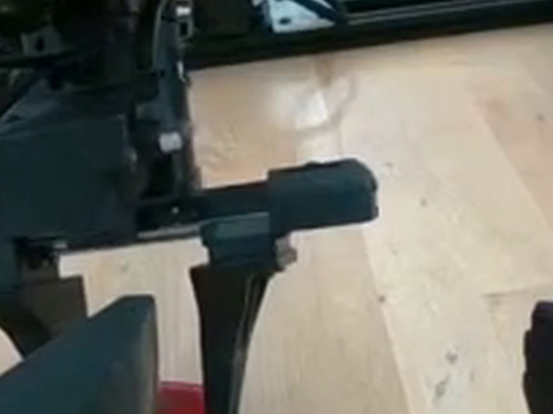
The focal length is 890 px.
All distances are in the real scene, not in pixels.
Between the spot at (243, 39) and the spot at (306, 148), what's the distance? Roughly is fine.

157 mm

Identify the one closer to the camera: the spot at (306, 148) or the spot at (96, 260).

the spot at (96, 260)

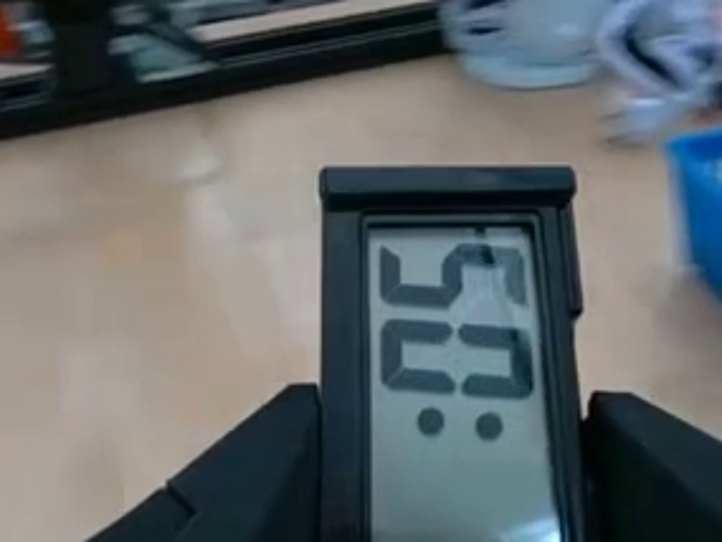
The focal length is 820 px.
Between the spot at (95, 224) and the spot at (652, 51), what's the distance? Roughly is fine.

344 mm

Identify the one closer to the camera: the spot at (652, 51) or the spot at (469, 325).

the spot at (469, 325)

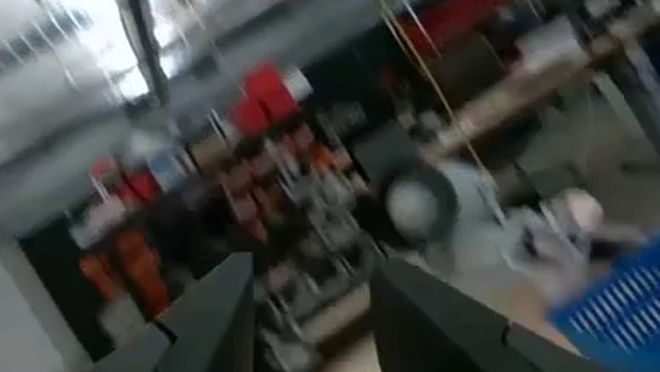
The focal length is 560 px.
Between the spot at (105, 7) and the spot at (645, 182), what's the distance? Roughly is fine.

2918 mm

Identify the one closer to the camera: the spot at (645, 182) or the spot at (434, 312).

the spot at (434, 312)

